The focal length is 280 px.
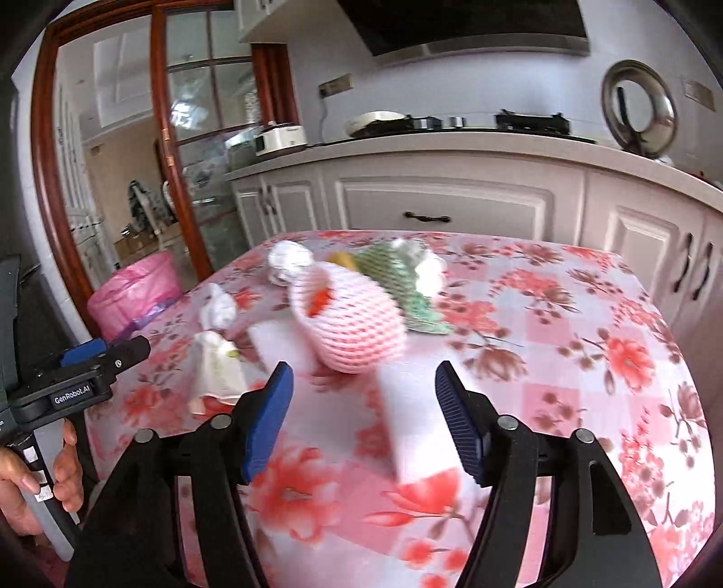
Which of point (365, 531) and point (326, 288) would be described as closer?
point (365, 531)

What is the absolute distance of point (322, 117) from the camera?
1.334m

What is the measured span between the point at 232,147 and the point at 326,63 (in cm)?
73.1

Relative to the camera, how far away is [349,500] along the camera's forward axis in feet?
0.486

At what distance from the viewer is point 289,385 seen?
0.377 ft

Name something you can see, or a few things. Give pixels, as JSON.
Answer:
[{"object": "green foam net", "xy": [397, 280]}, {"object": "flat white foam block", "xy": [413, 429]}, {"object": "pink foam fruit net", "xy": [348, 321]}]

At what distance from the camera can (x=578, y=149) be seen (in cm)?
31.9

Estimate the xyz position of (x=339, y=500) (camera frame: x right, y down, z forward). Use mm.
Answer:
(-16, 133, 148)

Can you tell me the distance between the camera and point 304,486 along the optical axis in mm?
159

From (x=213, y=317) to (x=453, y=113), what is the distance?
3.676 ft

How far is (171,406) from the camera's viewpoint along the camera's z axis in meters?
0.230

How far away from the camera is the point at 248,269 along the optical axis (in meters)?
0.509

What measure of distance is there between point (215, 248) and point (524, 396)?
167.5cm

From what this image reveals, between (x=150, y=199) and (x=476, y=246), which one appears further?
(x=150, y=199)

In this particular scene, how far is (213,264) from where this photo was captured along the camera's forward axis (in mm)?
1483

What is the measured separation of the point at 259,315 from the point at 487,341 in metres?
0.282

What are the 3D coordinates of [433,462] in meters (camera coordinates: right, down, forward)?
(0.045, 0.106, 0.156)

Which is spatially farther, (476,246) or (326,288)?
(476,246)
